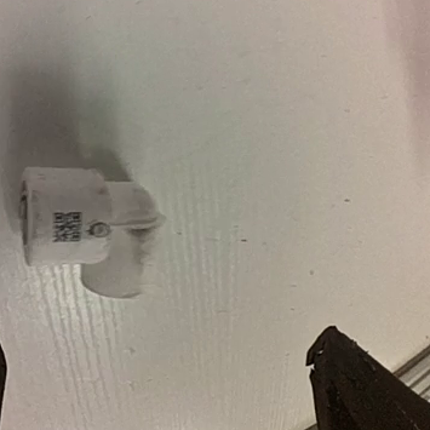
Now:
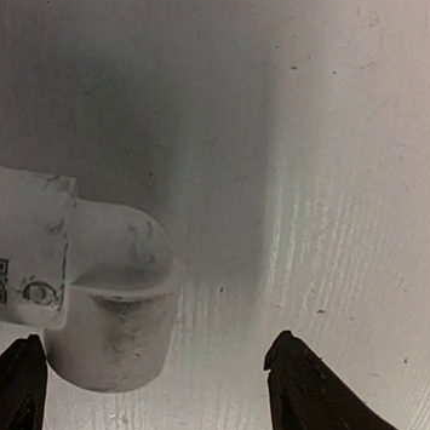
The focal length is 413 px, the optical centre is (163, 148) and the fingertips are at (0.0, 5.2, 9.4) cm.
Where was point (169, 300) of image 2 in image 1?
[162, 227]
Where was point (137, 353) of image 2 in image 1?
[150, 264]
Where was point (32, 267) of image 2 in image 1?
[94, 214]
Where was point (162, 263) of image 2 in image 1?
[156, 205]
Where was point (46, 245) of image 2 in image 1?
[100, 200]
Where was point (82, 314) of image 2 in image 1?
[118, 244]
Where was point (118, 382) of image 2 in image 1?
[141, 287]
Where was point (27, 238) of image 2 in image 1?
[89, 198]
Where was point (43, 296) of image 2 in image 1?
[101, 231]
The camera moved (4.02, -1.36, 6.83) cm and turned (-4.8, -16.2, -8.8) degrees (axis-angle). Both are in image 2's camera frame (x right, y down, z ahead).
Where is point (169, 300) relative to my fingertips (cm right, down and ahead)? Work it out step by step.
In image 1: (162, 227)
Lens distortion: small
Corrected for the turn = (162, 227) rotated by (4.8, 16.2, 8.8) degrees = (271, 202)
Shift in x = 271 - 169 = 102 px
Pixels from centre = 271 - 163 = 108 px
Depth = (focal length × move right - pixels from centre × move ahead) / shift = (413 × 4.02 - 108 × 6.83) / 102 = (1660.26 - 737.64) / 102 = 922.62 / 102 = 9.0 cm
Right of the camera ≈ 0.1 cm
Down from the camera ≈ 3.5 cm
From the fingertips = (right, down, depth) - fingertips = (0.1, 3.5, 9.0) - (0.0, 5.2, 9.4) = (0.1, -1.7, -0.4) cm
Would closing now pinch that exact spot? maybe
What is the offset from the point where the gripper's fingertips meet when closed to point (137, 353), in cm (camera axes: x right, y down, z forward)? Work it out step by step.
In image 1: (150, 264)
Lens distortion: too large to triangulate
Depth by eye ≈ 8.6 cm
Right of the camera ≈ -0.6 cm
Down from the camera ≈ 4.6 cm
From the fingertips = (right, down, depth) - fingertips = (-0.6, 4.6, 8.6) - (0.0, 5.2, 9.4) = (-0.6, -0.6, -0.8) cm
Would closing now pinch that exact spot? yes
